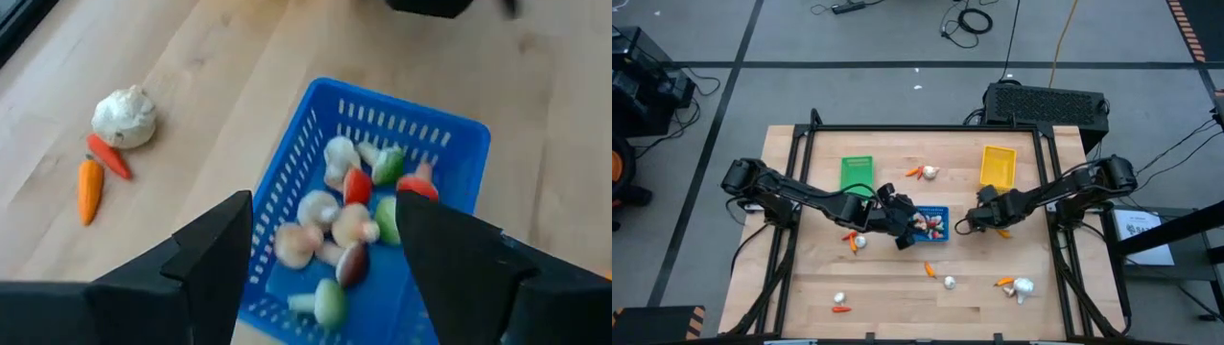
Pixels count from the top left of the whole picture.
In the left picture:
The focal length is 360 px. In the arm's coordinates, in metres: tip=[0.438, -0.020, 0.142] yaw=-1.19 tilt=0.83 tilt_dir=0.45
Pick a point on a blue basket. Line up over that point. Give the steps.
Blue basket: at (299, 158)
Spot straight below the gripper: (325, 278)
Gap right in the picture ≈ -0.014 m
Gap up in the picture ≈ 0.072 m
Picture right, in the arm's axes = (cos(yaw), sin(yaw)) = (cos(-1.19), sin(-1.19)) = (0.372, -0.928)
Picture up, in the arm's axes = (-sin(yaw), cos(yaw)) = (0.928, 0.372)
Move = gap right · picture right + gap up · picture up = -0.014 · (0.372, -0.928) + 0.072 · (0.928, 0.372) = (0.062, 0.040) m
Goal = tip + move = (0.438, -0.020) + (0.062, 0.040) = (0.500, 0.020) m
Length of the move = √(0.062² + 0.040²) = 0.074 m
Lined up already (within 0.02 m)? 0.074 ≥ 0.02, so no
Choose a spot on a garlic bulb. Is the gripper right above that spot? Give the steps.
Garlic bulb: at (124, 115)
Spot straight below the gripper: (325, 278)
Gap right in the picture ≈ -0.145 m
Gap up in the picture ≈ 0.114 m
Picture right, in the arm's axes = (cos(yaw), sin(yaw)) = (cos(-1.19), sin(-1.19)) = (0.372, -0.928)
Picture up, in the arm's axes = (-sin(yaw), cos(yaw)) = (0.928, 0.372)
Move = gap right · picture right + gap up · picture up = -0.145 · (0.372, -0.928) + 0.114 · (0.928, 0.372) = (0.052, 0.177) m
Goal = tip + move = (0.438, -0.020) + (0.052, 0.177) = (0.490, 0.157) m
Length of the move = √(0.052² + 0.177²) = 0.184 m
Lined up (within 0.02 m)? 0.184 ≥ 0.02, so no
